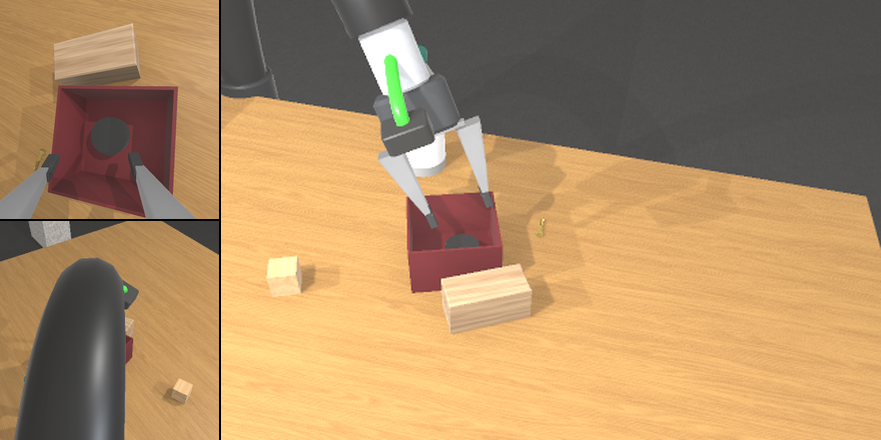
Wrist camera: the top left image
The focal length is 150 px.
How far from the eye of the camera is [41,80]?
23.5 cm

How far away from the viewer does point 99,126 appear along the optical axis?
17.4 centimetres

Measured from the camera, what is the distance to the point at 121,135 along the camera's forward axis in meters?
0.167

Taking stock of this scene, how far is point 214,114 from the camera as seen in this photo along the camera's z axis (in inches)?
6.63

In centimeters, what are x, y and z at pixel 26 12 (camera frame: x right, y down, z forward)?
(-13.9, -16.4, 25.6)

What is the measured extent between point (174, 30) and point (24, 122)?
0.245 metres

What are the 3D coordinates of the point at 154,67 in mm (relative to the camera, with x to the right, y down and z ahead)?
(55, -52, 190)

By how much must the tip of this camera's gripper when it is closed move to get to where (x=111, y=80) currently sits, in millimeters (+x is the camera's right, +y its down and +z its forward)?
(17, -78, 55)

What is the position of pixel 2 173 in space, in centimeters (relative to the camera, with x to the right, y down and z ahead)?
(-17.2, 10.1, 24.1)

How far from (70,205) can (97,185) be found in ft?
0.250

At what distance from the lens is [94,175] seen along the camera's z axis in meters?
0.188

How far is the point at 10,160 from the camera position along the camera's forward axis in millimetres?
239

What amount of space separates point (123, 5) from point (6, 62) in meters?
0.209

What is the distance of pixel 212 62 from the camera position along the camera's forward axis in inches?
6.82

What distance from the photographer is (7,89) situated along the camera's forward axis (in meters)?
0.253

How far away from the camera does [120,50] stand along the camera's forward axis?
0.504 feet

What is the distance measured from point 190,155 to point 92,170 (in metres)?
0.117

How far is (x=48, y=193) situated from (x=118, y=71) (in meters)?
0.193

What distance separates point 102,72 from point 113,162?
0.109 m
